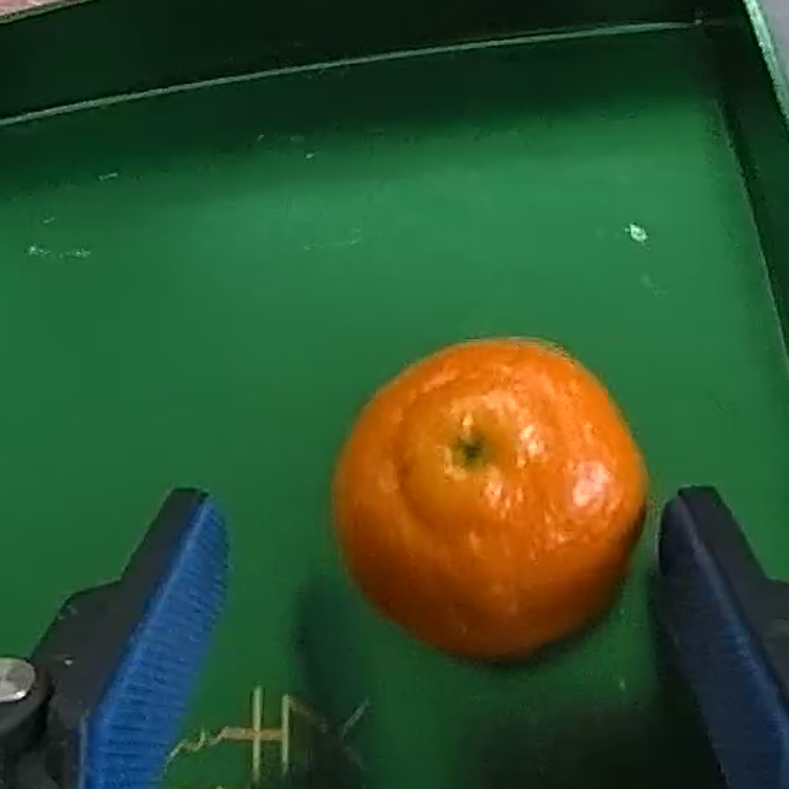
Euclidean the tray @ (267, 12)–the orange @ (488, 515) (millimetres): 128
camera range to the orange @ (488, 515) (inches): 4
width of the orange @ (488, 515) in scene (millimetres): 43
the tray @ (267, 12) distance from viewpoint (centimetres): 19
